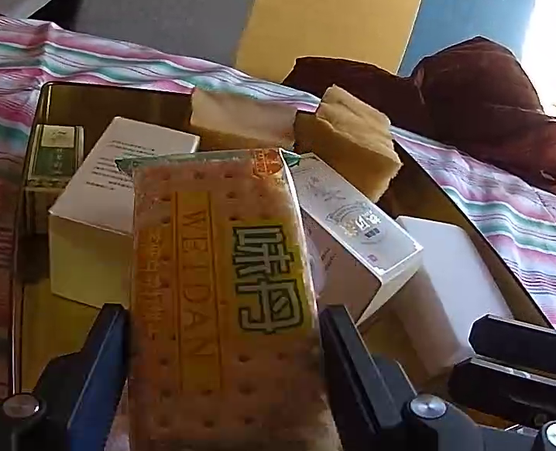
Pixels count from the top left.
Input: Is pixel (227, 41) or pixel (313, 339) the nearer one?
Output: Pixel (313, 339)
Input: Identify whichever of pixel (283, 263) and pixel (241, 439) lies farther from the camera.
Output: Pixel (283, 263)
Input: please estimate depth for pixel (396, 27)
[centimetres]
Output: 102.5 cm
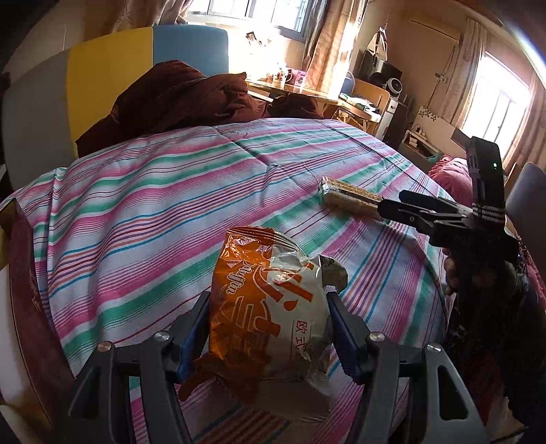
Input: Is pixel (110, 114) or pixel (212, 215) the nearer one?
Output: Pixel (212, 215)
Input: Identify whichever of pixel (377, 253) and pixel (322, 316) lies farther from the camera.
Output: Pixel (377, 253)
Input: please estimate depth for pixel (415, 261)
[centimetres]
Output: 21.5 cm
